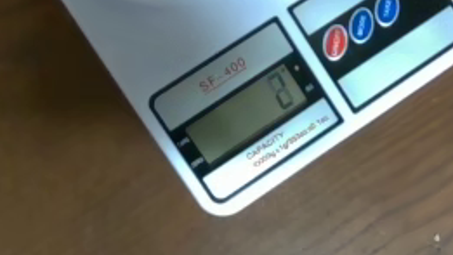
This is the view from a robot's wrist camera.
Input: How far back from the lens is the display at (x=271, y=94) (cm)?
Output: Looking through the camera, the display at (x=271, y=94) is about 24.8cm away.
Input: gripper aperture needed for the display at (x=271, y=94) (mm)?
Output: The display at (x=271, y=94) has a width of 19mm.
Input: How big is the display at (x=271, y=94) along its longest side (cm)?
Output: A ruler laid along the display at (x=271, y=94) would read about 5.1cm.
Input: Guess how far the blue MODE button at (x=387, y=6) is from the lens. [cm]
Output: The z-distance from the camera to the blue MODE button at (x=387, y=6) is 25.5cm.
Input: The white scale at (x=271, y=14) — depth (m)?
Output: The white scale at (x=271, y=14) appears at a camera distance of 0.248m.
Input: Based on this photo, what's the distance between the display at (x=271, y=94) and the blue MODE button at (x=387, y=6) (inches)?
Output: The segment joining the display at (x=271, y=94) and the blue MODE button at (x=387, y=6) has a length of 2.6in.
